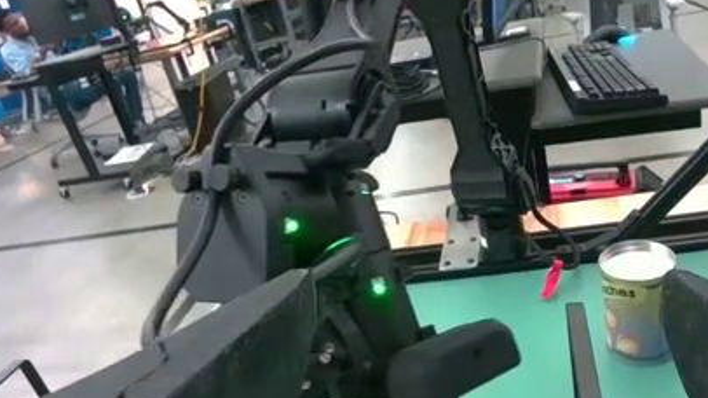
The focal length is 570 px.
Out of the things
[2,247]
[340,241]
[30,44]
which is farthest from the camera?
[30,44]

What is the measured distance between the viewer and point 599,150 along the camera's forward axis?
2.372 meters

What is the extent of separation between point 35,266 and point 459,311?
3.397 meters

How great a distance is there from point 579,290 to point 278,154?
0.455 meters

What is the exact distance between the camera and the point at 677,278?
0.310 feet

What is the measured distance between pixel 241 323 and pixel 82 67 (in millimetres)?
4423

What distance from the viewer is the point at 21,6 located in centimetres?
379.9

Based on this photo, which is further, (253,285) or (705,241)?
(705,241)

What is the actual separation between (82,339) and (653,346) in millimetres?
2591

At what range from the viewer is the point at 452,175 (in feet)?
2.147

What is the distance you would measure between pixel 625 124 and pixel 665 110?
0.071 m

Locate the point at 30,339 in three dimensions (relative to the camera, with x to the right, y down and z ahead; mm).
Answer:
(-1413, 622, 2730)

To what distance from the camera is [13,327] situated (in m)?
2.880

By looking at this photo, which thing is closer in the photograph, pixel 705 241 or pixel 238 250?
pixel 238 250

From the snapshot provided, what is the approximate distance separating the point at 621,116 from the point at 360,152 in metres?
0.789

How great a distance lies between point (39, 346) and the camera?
264.7cm

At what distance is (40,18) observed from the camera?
3.869m

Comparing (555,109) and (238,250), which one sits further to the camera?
(555,109)

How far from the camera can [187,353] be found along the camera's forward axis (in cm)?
7.5

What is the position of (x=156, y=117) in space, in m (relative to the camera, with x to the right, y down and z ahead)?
(-1.647, -0.689, 5.076)

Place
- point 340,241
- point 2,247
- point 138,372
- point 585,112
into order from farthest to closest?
point 2,247 > point 585,112 > point 340,241 > point 138,372

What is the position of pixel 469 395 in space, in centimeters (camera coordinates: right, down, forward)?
(11.1, 18.8, 53.0)

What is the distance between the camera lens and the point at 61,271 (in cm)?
331.9
